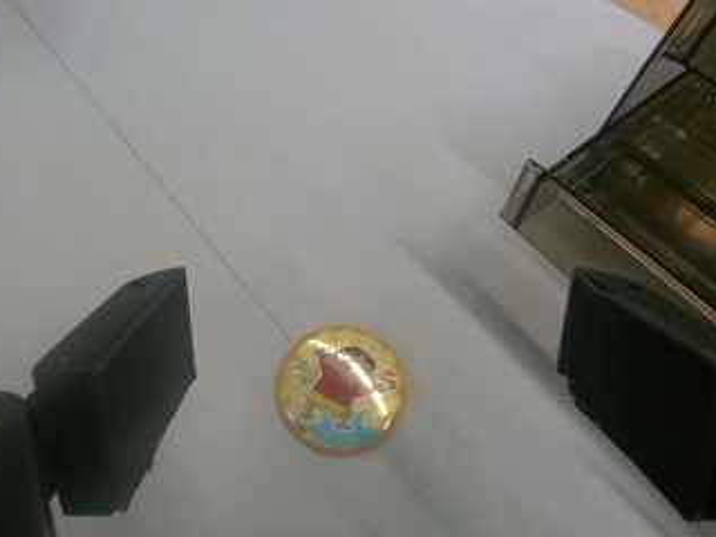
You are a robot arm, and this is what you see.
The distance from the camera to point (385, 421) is 16.1 centimeters.
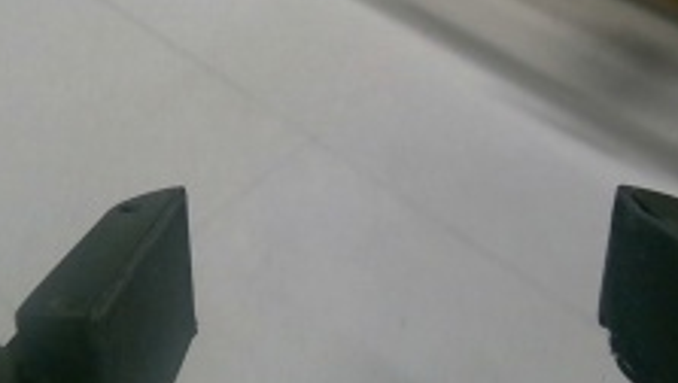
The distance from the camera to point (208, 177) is 19.0 centimeters.
